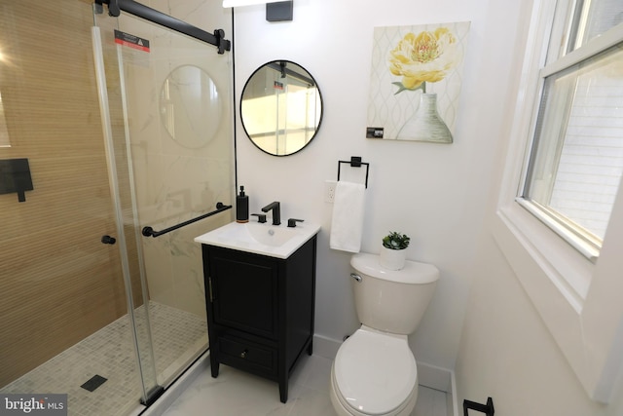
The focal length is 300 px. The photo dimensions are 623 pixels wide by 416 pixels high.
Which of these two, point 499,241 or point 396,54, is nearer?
point 499,241

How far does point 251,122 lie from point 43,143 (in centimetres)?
109

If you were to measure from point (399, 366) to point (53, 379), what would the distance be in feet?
6.03

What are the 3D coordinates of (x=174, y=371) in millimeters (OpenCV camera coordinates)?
(-799, 955, 1766)

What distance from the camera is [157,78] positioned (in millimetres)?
1614

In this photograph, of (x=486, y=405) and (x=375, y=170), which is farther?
(x=375, y=170)

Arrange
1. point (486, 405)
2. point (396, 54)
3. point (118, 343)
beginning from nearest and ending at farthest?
point (486, 405)
point (396, 54)
point (118, 343)

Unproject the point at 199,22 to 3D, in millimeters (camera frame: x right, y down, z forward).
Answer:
(-667, -1097, 1794)

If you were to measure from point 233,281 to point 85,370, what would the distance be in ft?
3.33

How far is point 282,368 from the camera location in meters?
1.62

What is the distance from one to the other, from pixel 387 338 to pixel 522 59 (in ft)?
4.47

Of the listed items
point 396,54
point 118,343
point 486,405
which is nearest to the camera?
point 486,405

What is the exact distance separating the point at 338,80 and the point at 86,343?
2179 mm

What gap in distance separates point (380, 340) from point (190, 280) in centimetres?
131

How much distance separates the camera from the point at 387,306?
155 cm

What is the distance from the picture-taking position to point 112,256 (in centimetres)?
183

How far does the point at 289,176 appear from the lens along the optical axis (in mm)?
1852

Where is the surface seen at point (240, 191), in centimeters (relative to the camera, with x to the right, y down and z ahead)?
(-44, -10, 187)

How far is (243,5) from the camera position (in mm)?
1653

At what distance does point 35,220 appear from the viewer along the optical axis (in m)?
1.62

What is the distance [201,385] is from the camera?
5.86 feet

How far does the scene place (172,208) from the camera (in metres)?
1.78

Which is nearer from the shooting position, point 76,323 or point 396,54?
point 396,54
